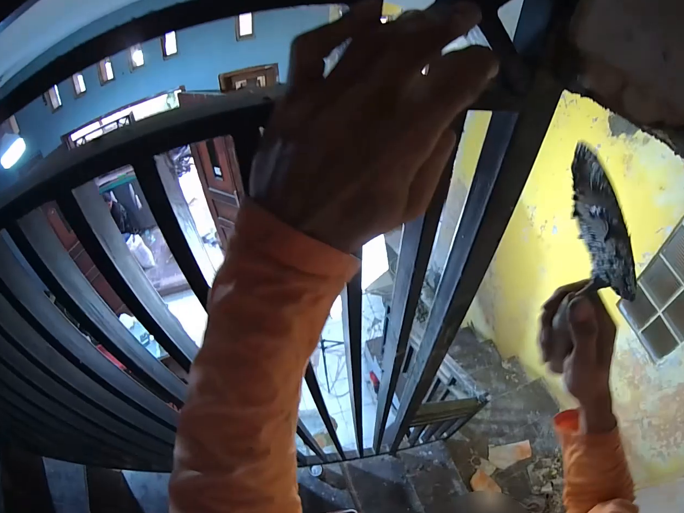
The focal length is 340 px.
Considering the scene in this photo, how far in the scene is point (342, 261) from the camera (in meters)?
0.193

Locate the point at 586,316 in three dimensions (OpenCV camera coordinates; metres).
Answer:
(0.206, 0.049, 0.228)

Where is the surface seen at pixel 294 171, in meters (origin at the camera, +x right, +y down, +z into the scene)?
(-0.023, -0.040, 0.155)

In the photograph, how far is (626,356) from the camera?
1.144 m

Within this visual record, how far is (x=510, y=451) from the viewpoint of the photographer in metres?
1.561

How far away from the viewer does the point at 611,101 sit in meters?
0.134

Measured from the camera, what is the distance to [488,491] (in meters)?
1.356

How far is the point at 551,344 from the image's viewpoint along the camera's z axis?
0.947 feet

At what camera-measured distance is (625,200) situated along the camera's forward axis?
3.444ft

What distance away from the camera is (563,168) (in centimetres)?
139.7

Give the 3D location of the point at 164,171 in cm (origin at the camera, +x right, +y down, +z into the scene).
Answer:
(-11.6, -5.4, 19.0)

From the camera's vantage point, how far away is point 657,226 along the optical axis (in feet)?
2.980
